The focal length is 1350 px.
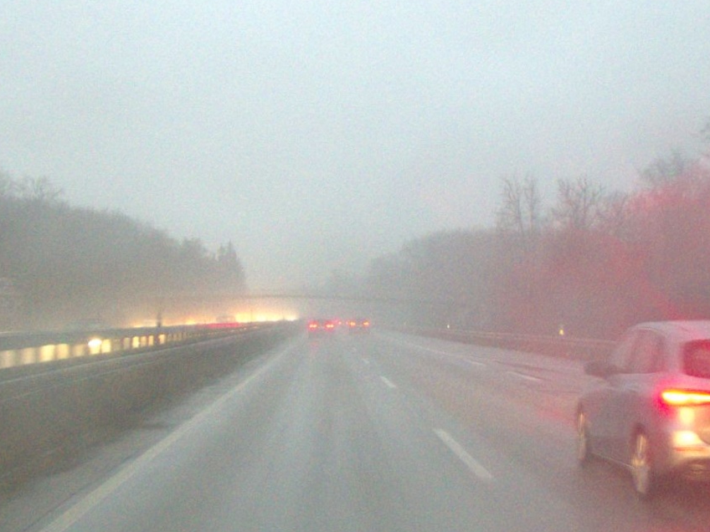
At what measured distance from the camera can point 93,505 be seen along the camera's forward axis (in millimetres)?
11031

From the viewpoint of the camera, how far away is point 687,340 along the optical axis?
10.4 m

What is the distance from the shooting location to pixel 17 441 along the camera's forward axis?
42.2ft

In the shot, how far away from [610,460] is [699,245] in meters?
3.85

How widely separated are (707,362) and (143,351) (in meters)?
22.1

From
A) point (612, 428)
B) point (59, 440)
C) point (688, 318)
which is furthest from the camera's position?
point (59, 440)

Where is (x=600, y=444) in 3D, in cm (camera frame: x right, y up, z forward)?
(245, -170, 1345)

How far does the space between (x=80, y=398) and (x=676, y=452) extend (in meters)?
9.12

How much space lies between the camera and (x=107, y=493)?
38.7 feet

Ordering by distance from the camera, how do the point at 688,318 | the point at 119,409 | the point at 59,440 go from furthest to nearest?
the point at 119,409 → the point at 59,440 → the point at 688,318

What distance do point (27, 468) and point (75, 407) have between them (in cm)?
404

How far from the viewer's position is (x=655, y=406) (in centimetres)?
1014

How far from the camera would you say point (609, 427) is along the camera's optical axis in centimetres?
1339

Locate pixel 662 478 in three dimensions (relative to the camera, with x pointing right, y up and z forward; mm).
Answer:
(2328, -1537, 10192)

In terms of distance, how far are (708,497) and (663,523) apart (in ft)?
1.28

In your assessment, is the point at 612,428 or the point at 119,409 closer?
the point at 612,428

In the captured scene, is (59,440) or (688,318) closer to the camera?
(688,318)

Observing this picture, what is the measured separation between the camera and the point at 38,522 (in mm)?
10023

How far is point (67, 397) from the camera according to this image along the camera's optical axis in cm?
1687

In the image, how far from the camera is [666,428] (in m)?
10.3

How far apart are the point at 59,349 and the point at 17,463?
329 inches

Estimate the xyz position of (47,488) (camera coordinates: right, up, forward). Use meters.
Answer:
(-2.77, -1.91, 12.13)
